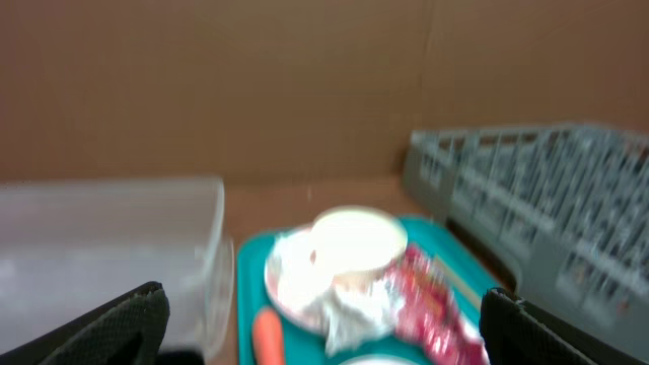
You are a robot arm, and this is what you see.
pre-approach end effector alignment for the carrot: 6 cm to the left, 20 cm down.
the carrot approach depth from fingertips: 16 cm.
